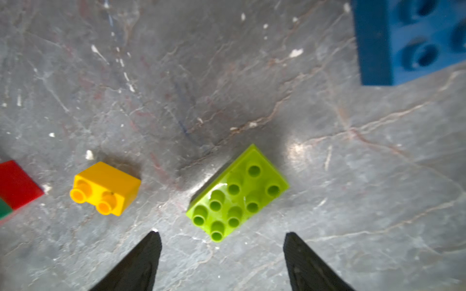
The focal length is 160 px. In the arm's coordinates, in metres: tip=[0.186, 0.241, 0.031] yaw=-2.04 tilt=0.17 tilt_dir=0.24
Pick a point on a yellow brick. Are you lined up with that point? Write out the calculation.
Yellow brick: at (104, 187)
Where the gripper would land: (228, 224)
Offset right in the picture ≈ -0.074 m
Offset up in the picture ≈ 0.024 m
Picture right, in the arm's axes = (cos(yaw), sin(yaw)) = (cos(-2.04), sin(-2.04)) = (-0.452, -0.892)
Picture up, in the arm's axes = (-sin(yaw), cos(yaw)) = (0.892, -0.452)
Move = offset right × picture right + offset up × picture up = -0.074 × (-0.452, -0.892) + 0.024 × (0.892, -0.452) = (0.055, 0.055) m
Goal = tip + move = (0.186, 0.241) + (0.055, 0.055) = (0.241, 0.296) m
Distance to move = √(0.055² + 0.055²) = 0.078 m
Lined up (within 0.02 m)? 0.078 ≥ 0.02, so no
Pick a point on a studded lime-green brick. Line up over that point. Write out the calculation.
Studded lime-green brick: at (251, 183)
Where the gripper would land: (228, 224)
Offset right in the picture ≈ 0.014 m
Offset up in the picture ≈ 0.027 m
Picture right, in the arm's axes = (cos(yaw), sin(yaw)) = (cos(-2.04), sin(-2.04)) = (-0.452, -0.892)
Picture up, in the arm's axes = (-sin(yaw), cos(yaw)) = (0.892, -0.452)
Move = offset right × picture right + offset up × picture up = 0.014 × (-0.452, -0.892) + 0.027 × (0.892, -0.452) = (0.018, -0.025) m
Goal = tip + move = (0.186, 0.241) + (0.018, -0.025) = (0.204, 0.216) m
Distance to move = √(0.018² + (-0.025)²) = 0.031 m
Lined up before the move (within 0.02 m)? 0.031 ≥ 0.02, so no
